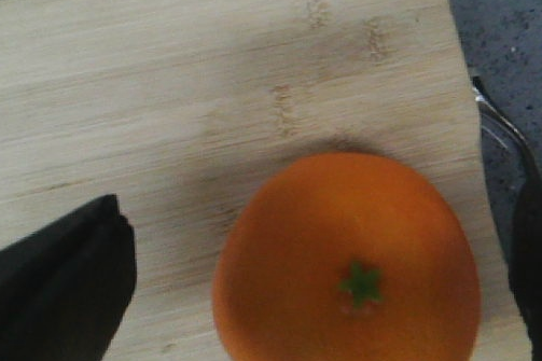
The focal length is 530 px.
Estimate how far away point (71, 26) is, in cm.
19.7
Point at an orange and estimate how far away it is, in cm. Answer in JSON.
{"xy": [347, 289], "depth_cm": 13.2}
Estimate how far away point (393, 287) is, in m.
0.133
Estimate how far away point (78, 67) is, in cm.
19.5
